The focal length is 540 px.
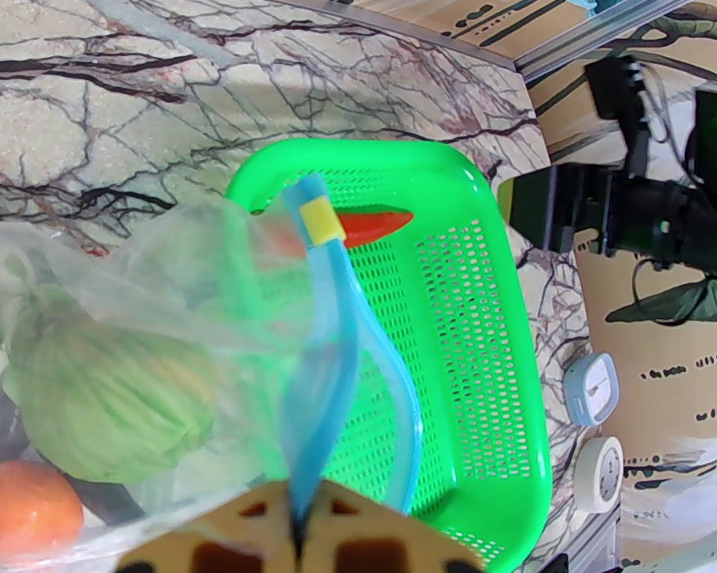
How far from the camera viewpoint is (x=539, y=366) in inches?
25.18

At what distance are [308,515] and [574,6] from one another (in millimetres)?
789

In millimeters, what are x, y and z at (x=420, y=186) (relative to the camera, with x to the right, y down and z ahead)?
(54, -85, 450)

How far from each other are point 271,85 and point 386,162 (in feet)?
0.47

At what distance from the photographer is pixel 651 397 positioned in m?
0.73

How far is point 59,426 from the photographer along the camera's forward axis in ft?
0.66

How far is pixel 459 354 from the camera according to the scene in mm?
489

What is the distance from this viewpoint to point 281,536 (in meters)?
0.07

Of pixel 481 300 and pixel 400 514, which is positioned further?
pixel 481 300

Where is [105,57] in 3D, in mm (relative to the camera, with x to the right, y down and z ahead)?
(-191, -174, 343)

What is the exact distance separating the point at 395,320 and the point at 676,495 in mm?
642

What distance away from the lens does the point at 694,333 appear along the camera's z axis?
67.4cm

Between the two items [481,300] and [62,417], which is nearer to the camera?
[62,417]

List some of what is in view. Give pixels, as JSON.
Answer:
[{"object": "light-blue zipper", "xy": [345, 325]}, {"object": "yellow slider", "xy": [321, 224]}, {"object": "green cabbage", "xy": [106, 396]}]

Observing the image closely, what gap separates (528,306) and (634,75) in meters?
0.36

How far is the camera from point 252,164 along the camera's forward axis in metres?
0.30

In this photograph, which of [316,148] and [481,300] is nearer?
[316,148]

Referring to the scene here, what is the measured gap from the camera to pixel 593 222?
337mm
